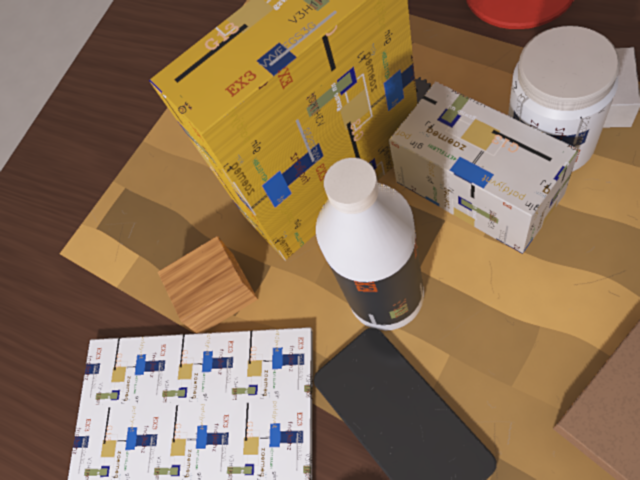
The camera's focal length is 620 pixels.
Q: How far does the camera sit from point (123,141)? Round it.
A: 26 inches
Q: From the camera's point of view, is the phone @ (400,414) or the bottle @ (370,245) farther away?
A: the phone
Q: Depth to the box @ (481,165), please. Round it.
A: 19 inches
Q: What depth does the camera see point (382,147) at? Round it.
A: 21 inches
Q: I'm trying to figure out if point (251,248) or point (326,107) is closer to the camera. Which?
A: point (326,107)
